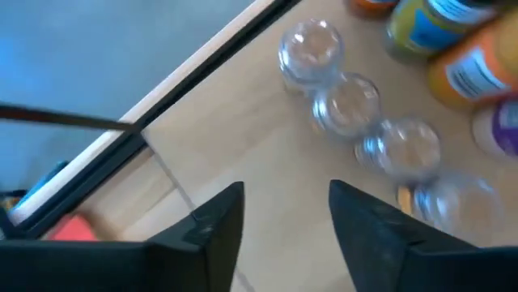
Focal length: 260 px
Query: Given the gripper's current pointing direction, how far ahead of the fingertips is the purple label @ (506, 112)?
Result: approximately 0.06 metres
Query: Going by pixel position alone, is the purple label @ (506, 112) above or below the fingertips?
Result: above
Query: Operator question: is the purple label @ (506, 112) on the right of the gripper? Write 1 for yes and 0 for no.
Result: 1
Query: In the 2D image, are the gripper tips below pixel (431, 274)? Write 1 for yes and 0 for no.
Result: 0
